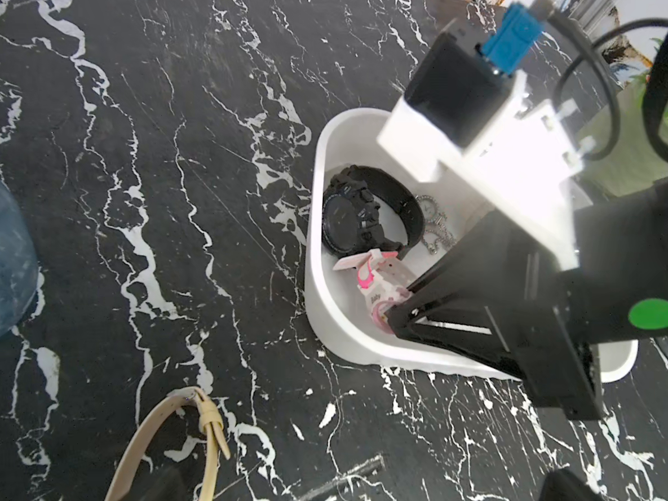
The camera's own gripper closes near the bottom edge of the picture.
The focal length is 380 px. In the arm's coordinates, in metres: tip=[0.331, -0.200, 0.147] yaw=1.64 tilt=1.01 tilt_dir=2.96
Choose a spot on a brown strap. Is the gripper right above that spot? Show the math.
Brown strap: pixel (181, 397)
Spot straight below the gripper: (274, 490)
Offset right in the picture ≈ -0.053 m
Offset up in the picture ≈ 0.040 m
Picture right, in the arm's axes = (cos(yaw), sin(yaw)) = (cos(1.64), sin(1.64)) = (-0.069, 0.998)
Picture up, in the arm's axes = (-sin(yaw), cos(yaw)) = (-0.998, -0.069)
Move = offset right · picture right + offset up · picture up = -0.053 · (-0.069, 0.998) + 0.040 · (-0.998, -0.069) = (-0.036, -0.056) m
Goal = tip + move = (0.331, -0.200) + (-0.036, -0.056) = (0.295, -0.256) m
Distance to move = √((-0.036)² + (-0.056)²) = 0.067 m
Lined up (within 0.02 m)? 0.067 ≥ 0.02, so no
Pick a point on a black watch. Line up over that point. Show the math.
Black watch: pixel (354, 235)
Spot straight below the gripper: (274, 490)
Offset right in the picture ≈ 0.029 m
Offset up in the picture ≈ 0.135 m
Picture right, in the arm's axes = (cos(yaw), sin(yaw)) = (cos(1.64), sin(1.64)) = (-0.069, 0.998)
Picture up, in the arm's axes = (-sin(yaw), cos(yaw)) = (-0.998, -0.069)
Move = offset right · picture right + offset up · picture up = 0.029 · (-0.069, 0.998) + 0.135 · (-0.998, -0.069) = (-0.137, 0.020) m
Goal = tip + move = (0.331, -0.200) + (-0.137, 0.020) = (0.194, -0.180) m
Distance to move = √((-0.137)² + 0.020²) = 0.138 m
Lined up before the move (within 0.02 m)? 0.138 ≥ 0.02, so no
